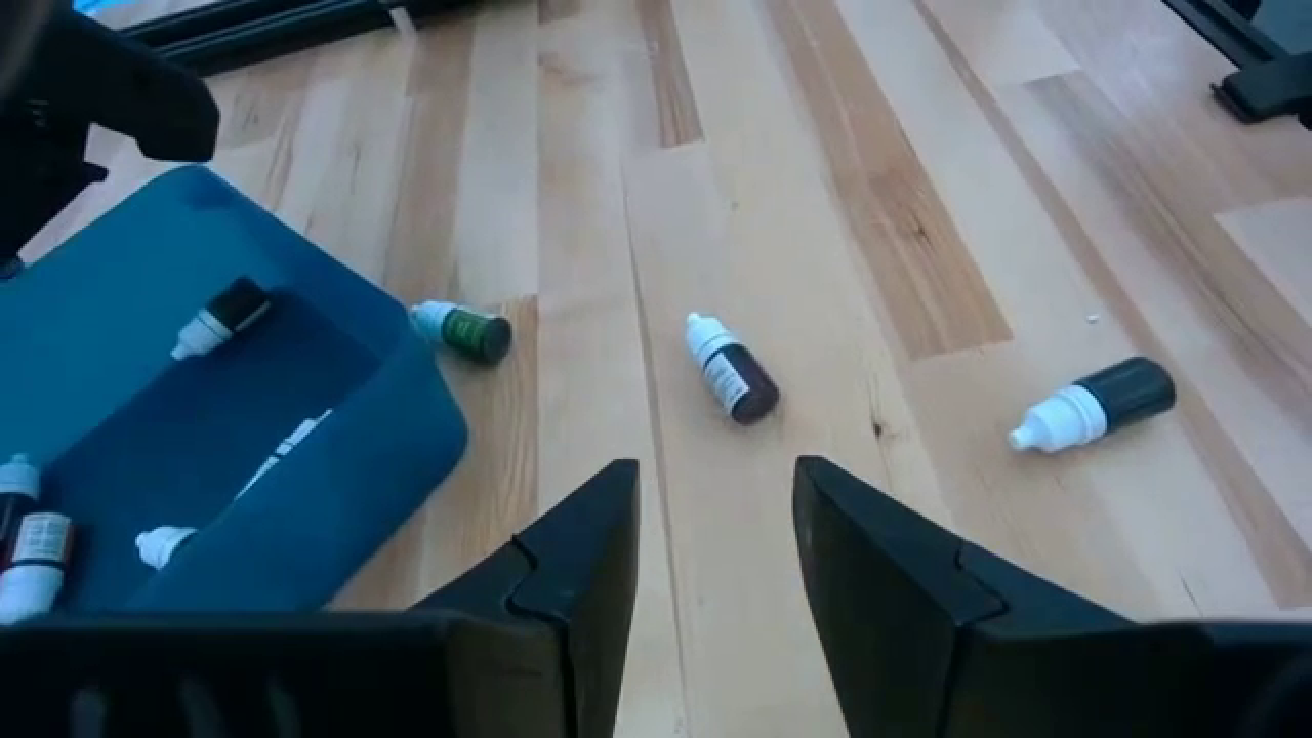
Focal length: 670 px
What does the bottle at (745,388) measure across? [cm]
1.8 cm

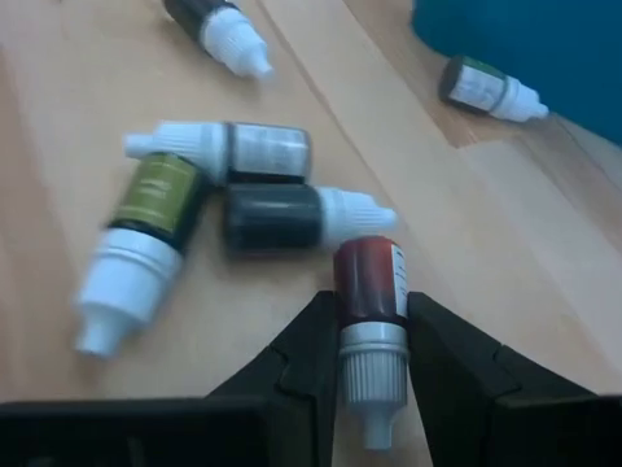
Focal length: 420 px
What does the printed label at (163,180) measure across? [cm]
1.2 cm

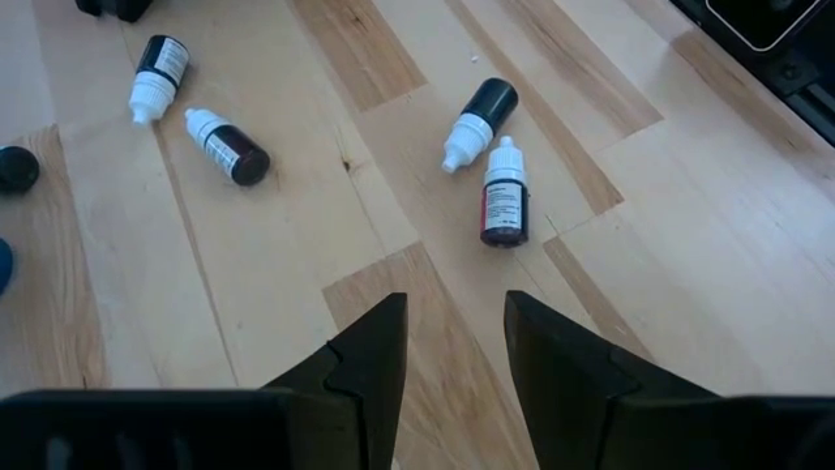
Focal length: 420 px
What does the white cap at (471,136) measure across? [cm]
1.5 cm

